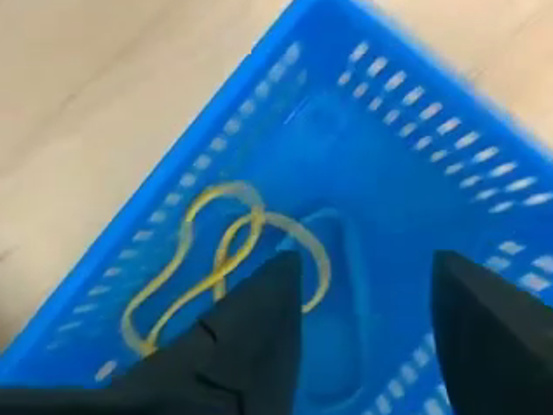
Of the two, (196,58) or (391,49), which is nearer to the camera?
(391,49)

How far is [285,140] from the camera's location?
205 millimetres

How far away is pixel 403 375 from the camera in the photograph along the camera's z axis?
19.6 cm

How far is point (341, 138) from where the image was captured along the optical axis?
20.5 centimetres

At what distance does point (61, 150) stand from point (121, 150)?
0.072 feet

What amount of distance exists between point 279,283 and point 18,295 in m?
0.159

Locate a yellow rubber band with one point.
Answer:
(220, 264)

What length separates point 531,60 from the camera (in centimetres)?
20.4

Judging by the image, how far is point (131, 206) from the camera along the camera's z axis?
0.507 ft

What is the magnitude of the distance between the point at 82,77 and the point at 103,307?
0.085 meters

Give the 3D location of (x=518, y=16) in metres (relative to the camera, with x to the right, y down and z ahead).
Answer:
(0.091, -0.072, 0.203)

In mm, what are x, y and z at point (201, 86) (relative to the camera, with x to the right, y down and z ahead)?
(-27, -45, 209)

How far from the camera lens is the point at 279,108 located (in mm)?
194

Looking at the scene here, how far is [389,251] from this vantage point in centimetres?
20.6

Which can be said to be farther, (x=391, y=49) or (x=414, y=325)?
(x=414, y=325)

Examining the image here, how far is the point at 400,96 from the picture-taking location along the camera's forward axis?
17.3 centimetres

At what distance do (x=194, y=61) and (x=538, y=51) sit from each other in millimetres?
129

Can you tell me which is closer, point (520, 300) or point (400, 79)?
point (520, 300)
